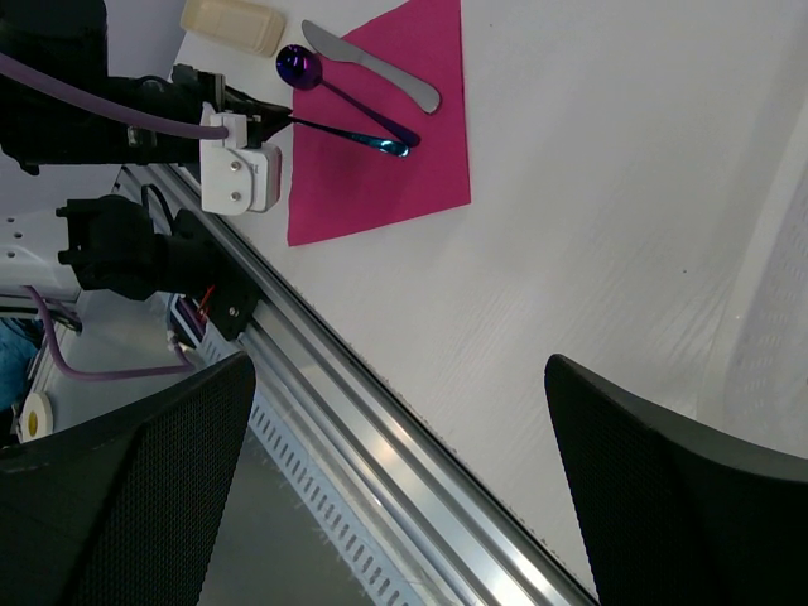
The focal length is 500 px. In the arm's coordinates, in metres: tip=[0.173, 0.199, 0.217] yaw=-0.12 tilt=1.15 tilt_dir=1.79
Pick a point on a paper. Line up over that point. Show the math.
Paper: pixel (351, 188)
Spot straight below the gripper: (595, 374)
Gap right in the image ≈ -0.206 m
Gap up in the image ≈ 0.171 m
Image right, in the arm's axes = (cos(yaw), sin(yaw)) = (cos(-0.12), sin(-0.12)) = (0.993, -0.120)
Image up, in the arm's axes = (-sin(yaw), cos(yaw)) = (0.120, 0.993)
Move = gap right × image right + gap up × image up = -0.206 × (0.993, -0.120) + 0.171 × (0.120, 0.993) = (-0.184, 0.195) m
Goal = tip + move = (0.173, 0.199) + (-0.184, 0.195) = (-0.011, 0.394) m
Length of the move = √((-0.184)² + 0.195²) = 0.268 m
Already lined up (within 0.02 m)? 0.268 ≥ 0.02, so no
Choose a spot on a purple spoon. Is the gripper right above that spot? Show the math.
Purple spoon: pixel (298, 63)
Spot straight below the gripper: (595, 374)
Gap right in the image ≈ -0.256 m
Gap up in the image ≈ 0.305 m
Image right, in the arm's axes = (cos(yaw), sin(yaw)) = (cos(-0.12), sin(-0.12)) = (0.993, -0.120)
Image up, in the arm's axes = (-sin(yaw), cos(yaw)) = (0.120, 0.993)
Move = gap right × image right + gap up × image up = -0.256 × (0.993, -0.120) + 0.305 × (0.120, 0.993) = (-0.218, 0.334) m
Goal = tip + move = (0.173, 0.199) + (-0.218, 0.334) = (-0.045, 0.533) m
Length of the move = √((-0.218)² + 0.334²) = 0.399 m
Lined up (within 0.02 m)? 0.399 ≥ 0.02, so no
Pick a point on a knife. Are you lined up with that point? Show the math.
Knife: pixel (332, 47)
Spot straight below the gripper: (595, 374)
Gap right in the image ≈ -0.228 m
Gap up in the image ≈ 0.321 m
Image right, in the arm's axes = (cos(yaw), sin(yaw)) = (cos(-0.12), sin(-0.12)) = (0.993, -0.120)
Image up, in the arm's axes = (-sin(yaw), cos(yaw)) = (0.120, 0.993)
Move = gap right × image right + gap up × image up = -0.228 × (0.993, -0.120) + 0.321 × (0.120, 0.993) = (-0.188, 0.346) m
Goal = tip + move = (0.173, 0.199) + (-0.188, 0.346) = (-0.015, 0.545) m
Length of the move = √((-0.188)² + 0.346²) = 0.394 m
Lined up (within 0.02 m)? 0.394 ≥ 0.02, so no
